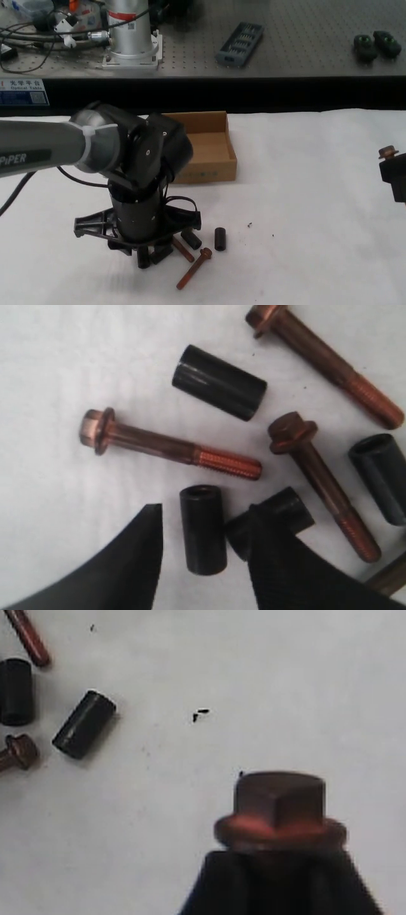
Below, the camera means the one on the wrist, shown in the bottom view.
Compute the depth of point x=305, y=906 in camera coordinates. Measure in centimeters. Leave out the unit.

9.3

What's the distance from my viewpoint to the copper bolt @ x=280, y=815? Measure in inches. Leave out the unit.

4.0

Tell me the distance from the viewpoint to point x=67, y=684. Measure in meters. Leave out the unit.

0.406

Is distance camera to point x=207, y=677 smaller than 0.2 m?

no

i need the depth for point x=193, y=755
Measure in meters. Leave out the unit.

0.380

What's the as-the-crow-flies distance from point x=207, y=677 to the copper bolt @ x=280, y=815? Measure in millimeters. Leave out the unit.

297

